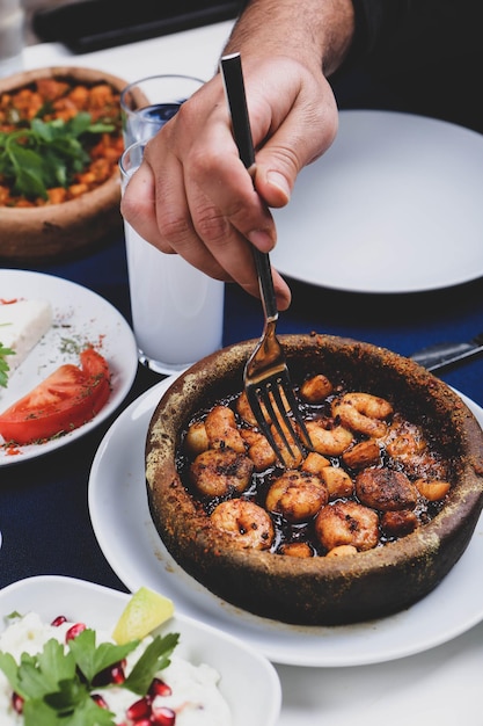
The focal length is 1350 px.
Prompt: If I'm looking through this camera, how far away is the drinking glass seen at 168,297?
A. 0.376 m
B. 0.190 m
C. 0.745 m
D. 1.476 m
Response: C. 0.745 m

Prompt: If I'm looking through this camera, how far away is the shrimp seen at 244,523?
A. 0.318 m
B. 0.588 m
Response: B. 0.588 m

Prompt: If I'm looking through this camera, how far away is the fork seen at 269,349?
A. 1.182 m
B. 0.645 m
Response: B. 0.645 m

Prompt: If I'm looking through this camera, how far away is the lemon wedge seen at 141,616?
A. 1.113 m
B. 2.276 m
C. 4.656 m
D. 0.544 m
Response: D. 0.544 m

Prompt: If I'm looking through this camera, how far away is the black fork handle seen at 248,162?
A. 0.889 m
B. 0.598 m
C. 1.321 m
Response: B. 0.598 m

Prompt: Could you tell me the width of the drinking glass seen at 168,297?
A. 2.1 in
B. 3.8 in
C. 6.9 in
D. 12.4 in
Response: A. 2.1 in

